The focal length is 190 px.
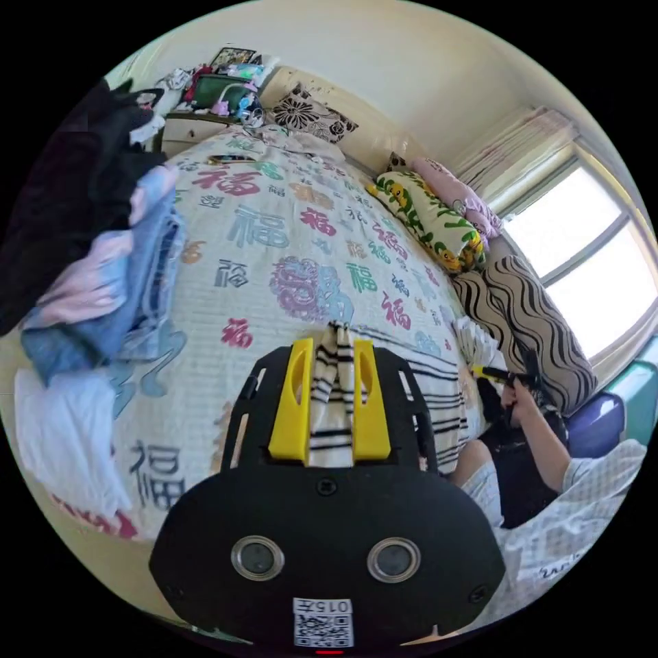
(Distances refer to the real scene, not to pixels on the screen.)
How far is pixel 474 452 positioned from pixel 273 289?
88.1 cm

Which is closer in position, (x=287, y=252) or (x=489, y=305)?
(x=287, y=252)

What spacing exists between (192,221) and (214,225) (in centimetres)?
6.2

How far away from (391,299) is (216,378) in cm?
56.4

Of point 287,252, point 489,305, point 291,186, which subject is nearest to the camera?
point 287,252

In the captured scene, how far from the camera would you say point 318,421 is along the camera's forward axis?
323mm

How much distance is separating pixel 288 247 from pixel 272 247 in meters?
0.05

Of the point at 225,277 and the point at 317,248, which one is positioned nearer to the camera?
the point at 225,277

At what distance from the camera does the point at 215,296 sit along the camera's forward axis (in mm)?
322

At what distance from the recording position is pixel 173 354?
24.7cm

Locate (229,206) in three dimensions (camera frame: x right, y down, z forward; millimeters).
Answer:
(-294, -374, 435)

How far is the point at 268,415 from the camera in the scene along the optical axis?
73mm

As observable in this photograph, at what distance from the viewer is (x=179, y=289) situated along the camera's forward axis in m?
0.29

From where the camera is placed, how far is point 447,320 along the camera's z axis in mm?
885

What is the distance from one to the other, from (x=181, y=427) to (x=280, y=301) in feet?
0.98

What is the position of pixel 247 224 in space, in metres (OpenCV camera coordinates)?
(-0.229, -0.304, 0.442)

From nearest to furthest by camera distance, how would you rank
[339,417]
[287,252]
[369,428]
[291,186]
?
[369,428], [339,417], [287,252], [291,186]

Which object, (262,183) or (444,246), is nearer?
(262,183)

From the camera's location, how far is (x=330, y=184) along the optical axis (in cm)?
91.3

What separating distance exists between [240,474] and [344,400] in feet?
1.09

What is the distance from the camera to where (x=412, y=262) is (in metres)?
0.94

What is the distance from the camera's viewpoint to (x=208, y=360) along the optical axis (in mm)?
275

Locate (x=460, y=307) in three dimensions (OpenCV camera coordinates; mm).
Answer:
(934, -211, 1205)
